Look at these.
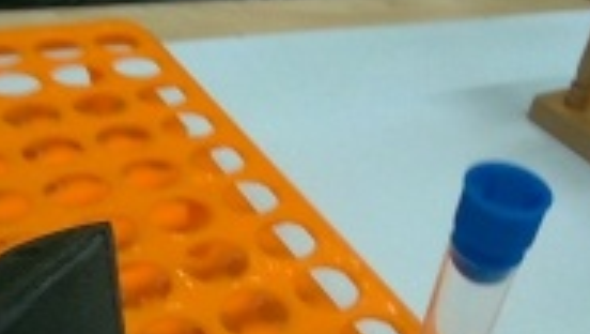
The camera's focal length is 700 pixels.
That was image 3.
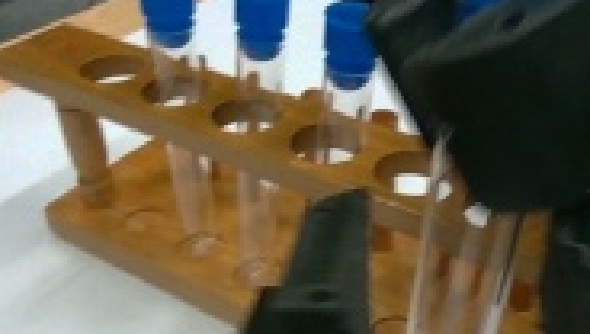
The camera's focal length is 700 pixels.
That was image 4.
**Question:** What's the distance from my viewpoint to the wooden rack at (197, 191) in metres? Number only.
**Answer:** 0.264

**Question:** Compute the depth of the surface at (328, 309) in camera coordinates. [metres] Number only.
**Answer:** 0.076

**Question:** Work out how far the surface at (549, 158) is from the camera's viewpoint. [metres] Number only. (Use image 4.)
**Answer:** 0.076

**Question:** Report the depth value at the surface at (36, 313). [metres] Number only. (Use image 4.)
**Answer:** 0.282

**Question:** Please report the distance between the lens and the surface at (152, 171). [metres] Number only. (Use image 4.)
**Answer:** 0.328

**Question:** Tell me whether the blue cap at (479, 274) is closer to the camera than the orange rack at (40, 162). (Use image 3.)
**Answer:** yes

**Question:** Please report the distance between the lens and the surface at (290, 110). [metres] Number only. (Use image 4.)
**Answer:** 0.230

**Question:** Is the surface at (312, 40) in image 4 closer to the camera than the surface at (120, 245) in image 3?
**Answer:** no

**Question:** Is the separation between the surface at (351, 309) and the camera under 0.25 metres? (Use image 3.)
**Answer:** yes

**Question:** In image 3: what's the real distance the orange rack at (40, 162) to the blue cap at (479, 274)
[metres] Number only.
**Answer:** 0.155

